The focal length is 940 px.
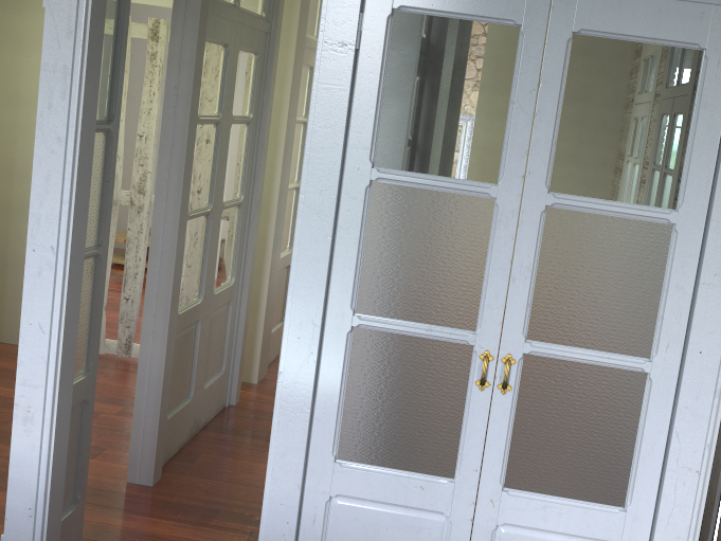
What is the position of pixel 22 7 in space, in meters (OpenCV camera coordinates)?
(-2.02, -1.58, 5.73)

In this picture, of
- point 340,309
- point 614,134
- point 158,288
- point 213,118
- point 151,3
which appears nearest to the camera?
point 614,134

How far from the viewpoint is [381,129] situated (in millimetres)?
2658

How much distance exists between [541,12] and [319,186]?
790 millimetres

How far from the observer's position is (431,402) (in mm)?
2760

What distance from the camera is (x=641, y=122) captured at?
253 centimetres

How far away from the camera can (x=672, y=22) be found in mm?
2462

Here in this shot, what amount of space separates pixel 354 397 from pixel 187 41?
1866 mm

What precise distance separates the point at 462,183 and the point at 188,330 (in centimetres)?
229

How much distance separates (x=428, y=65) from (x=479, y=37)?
0.16 metres

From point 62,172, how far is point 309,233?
754 millimetres

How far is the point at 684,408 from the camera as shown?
8.55 ft

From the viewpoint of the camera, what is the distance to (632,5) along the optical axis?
247cm

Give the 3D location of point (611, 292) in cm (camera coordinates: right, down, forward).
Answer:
(71, 6, 262)

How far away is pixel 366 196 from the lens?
269 centimetres

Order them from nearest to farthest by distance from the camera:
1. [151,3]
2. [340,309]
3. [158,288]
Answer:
[340,309] < [158,288] < [151,3]

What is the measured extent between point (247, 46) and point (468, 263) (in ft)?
8.13

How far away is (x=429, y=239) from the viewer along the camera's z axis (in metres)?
2.68

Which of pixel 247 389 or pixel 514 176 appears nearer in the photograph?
pixel 514 176

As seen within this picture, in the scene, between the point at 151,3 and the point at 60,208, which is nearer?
the point at 60,208

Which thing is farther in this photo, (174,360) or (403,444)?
(174,360)

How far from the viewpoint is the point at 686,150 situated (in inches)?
99.3

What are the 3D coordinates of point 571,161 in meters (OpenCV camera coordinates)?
(0.59, -0.31, 2.58)
